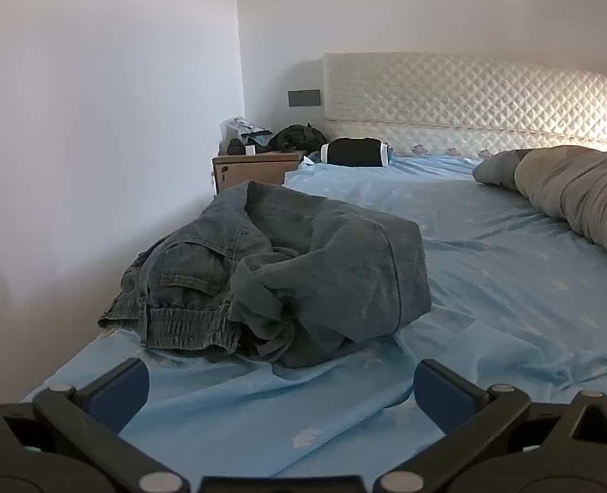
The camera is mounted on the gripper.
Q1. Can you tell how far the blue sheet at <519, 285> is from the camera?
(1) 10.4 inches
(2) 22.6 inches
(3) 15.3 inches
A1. 2

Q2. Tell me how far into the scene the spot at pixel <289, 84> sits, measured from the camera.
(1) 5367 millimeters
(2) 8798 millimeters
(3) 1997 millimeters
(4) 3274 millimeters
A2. 3

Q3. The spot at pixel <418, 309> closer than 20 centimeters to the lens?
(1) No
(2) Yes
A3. 1

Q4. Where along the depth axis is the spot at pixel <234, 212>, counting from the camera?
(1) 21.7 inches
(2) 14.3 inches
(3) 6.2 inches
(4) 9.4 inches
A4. 1

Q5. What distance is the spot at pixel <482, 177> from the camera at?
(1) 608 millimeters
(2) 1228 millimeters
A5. 2

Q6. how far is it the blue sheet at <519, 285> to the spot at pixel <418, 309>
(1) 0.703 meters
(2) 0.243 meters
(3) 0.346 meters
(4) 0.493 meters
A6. 2

